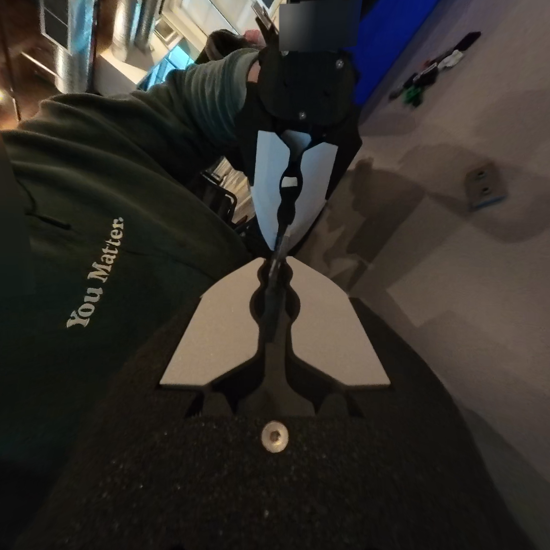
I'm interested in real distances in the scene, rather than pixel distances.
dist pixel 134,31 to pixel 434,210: 654.8 cm
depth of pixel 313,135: 18.6 cm
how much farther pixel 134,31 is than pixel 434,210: 403.7 cm
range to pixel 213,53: 104.9 cm
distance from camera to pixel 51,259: 20.8 cm
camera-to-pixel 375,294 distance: 19.2 cm
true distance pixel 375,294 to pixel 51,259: 28.7 cm
